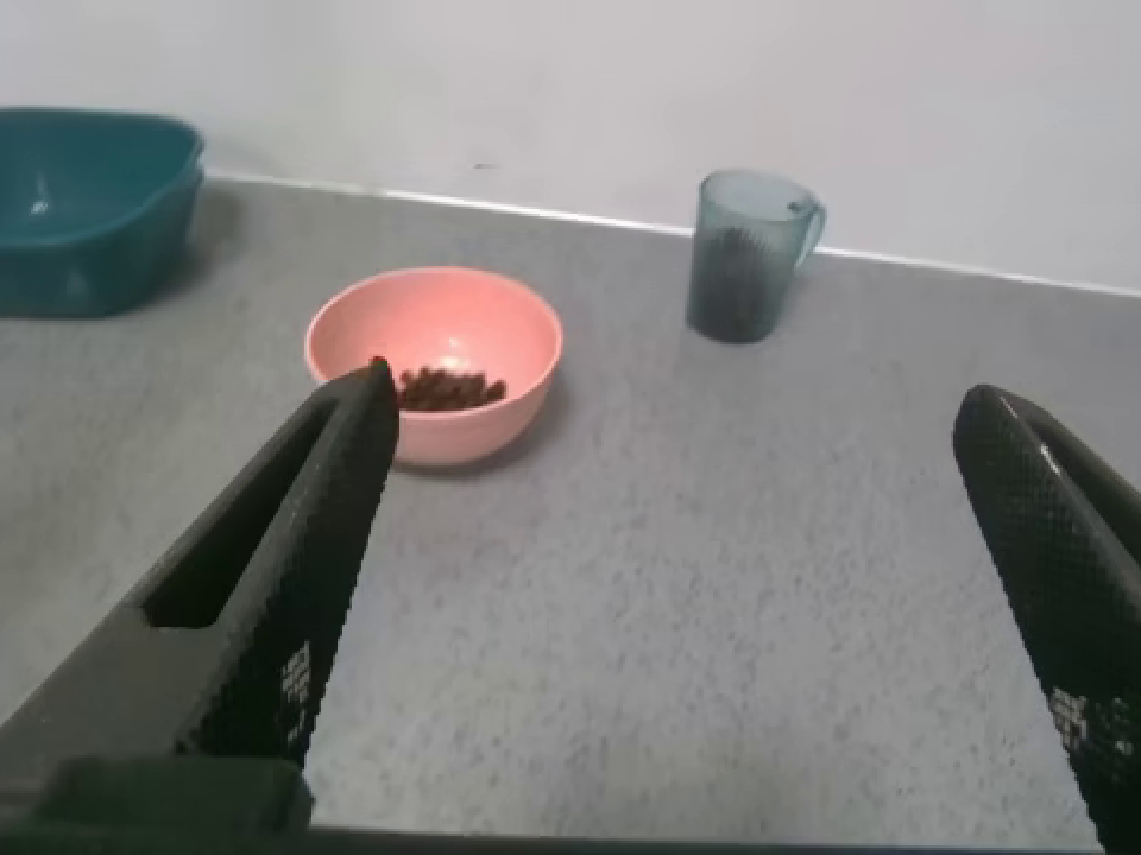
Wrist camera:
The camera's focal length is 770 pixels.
narrower than 46 mm, the cup? True or false? -> false
